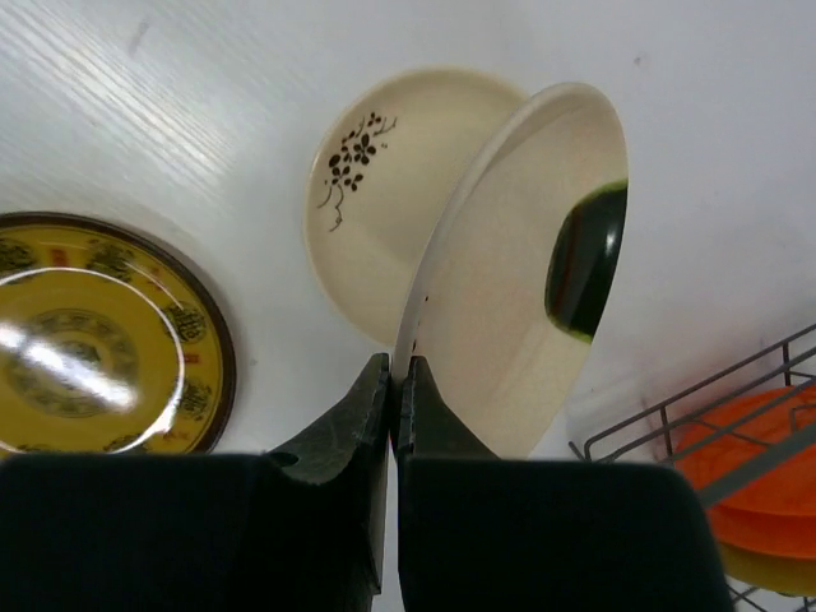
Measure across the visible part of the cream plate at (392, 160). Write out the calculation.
True span: about 13.4 cm
Edges: (329, 296), (451, 68)
Span in the image = sqrt((451 - 329)^2 + (296 - 68)^2) = 259 px
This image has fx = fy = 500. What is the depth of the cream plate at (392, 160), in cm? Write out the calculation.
Distance from the camera = focal length * true span / span in the image = 500 * 13.4 / 259 = 25.9 cm
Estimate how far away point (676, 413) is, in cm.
36.4
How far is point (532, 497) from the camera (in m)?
0.032
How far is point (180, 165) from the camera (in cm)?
23.6
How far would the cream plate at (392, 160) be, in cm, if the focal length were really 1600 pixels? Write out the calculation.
Distance from the camera = focal length * true span / span in the image = 1600 * 13.4 / 259 = 82.8 cm
